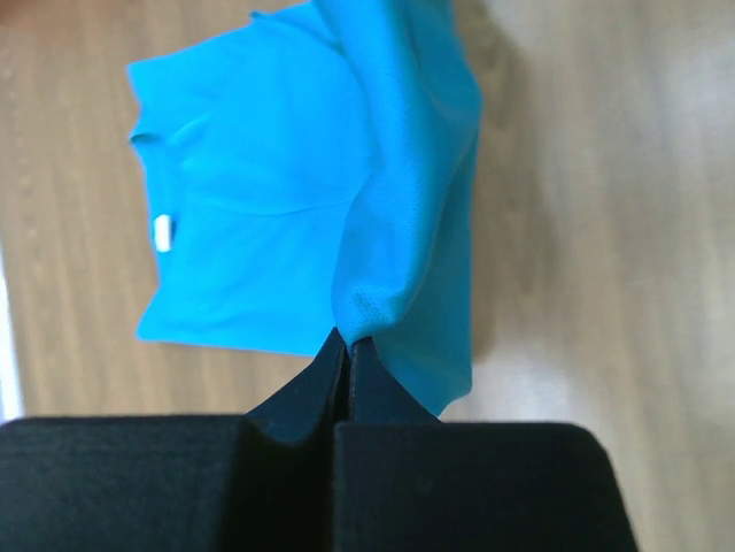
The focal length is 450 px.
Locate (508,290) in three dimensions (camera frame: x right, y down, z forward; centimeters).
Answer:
(7.7, 0.5, 25.2)

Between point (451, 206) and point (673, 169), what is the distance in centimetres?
10.9

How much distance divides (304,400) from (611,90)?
22.6 centimetres

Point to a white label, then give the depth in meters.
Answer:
[163,232], 0.350 meters

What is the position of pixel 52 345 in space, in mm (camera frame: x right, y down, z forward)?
(-313, 63, 437)

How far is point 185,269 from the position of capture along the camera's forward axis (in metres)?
0.344

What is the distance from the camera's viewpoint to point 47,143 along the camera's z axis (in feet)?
1.379

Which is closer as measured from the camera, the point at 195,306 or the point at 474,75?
the point at 474,75

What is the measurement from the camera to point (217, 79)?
12.58 inches

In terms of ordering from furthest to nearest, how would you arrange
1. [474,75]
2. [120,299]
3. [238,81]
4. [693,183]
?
[120,299] → [238,81] → [474,75] → [693,183]

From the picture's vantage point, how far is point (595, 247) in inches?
9.12

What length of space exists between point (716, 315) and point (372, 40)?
0.200 m

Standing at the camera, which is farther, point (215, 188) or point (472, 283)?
point (215, 188)

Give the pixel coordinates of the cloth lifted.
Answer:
(391,207)

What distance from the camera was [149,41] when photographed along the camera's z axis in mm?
356

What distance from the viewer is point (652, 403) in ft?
0.738

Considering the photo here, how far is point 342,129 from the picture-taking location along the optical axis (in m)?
0.277

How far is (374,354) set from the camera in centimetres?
11.7

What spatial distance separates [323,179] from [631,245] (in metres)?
0.179
